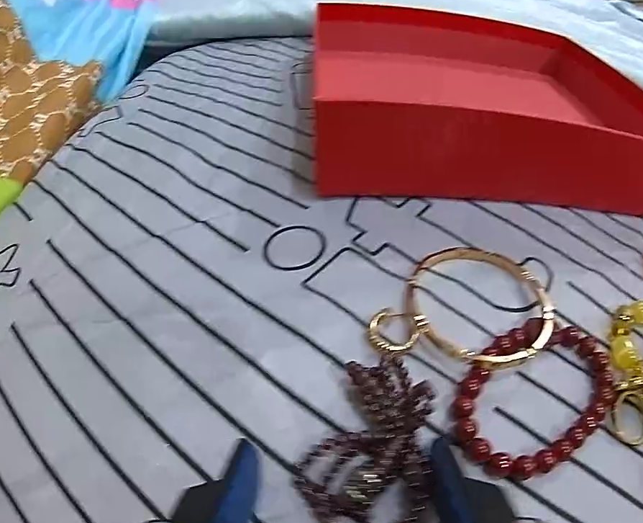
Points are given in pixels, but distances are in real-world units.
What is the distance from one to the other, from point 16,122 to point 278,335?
0.936ft

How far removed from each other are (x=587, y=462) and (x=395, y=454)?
6.8cm

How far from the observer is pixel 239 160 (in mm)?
235

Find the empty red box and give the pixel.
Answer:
(483, 108)

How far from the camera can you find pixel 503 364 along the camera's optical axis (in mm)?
141

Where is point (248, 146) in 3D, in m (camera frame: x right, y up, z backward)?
(-0.041, 0.066, -0.246)

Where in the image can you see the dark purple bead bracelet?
(365,477)

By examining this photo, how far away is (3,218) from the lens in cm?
20.6

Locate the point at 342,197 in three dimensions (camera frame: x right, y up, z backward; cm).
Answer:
(1.0, 3.1, -21.0)

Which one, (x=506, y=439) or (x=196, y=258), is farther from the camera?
(x=196, y=258)

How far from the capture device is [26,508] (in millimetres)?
101

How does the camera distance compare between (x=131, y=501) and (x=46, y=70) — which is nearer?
(x=131, y=501)

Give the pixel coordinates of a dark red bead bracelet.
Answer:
(530, 401)

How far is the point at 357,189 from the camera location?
0.205m

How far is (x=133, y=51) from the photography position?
0.372 meters

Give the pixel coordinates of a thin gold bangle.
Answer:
(475, 303)

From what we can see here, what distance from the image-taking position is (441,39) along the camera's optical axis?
1.191ft

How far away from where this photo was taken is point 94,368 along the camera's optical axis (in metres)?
0.140

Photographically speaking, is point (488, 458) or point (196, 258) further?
point (196, 258)

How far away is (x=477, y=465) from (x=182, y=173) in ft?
0.643

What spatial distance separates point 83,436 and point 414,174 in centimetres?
17.2
